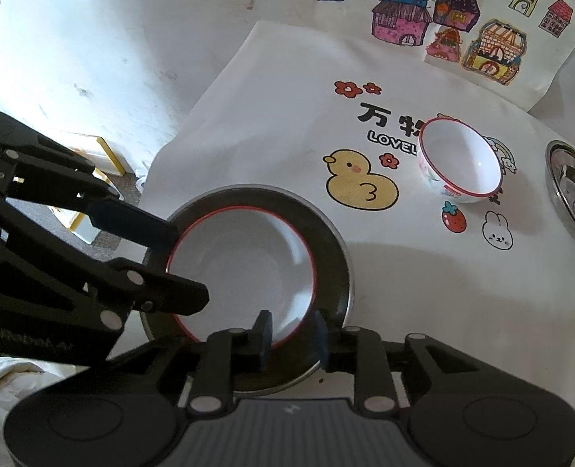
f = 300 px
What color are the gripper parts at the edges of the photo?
Black.
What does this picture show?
Black robotic gripper parts reach over a table with a cartoon-printed cover, where a white red-rimmed vessel rests in a dark round dish and a similar one stands nearby.
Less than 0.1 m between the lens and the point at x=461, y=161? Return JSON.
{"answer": false}
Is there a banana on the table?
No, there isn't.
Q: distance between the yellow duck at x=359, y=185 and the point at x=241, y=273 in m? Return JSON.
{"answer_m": 0.137}
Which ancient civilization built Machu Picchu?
The Inca civilization built Machu Picchu.
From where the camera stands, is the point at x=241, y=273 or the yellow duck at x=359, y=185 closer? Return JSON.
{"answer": "point at x=241, y=273"}
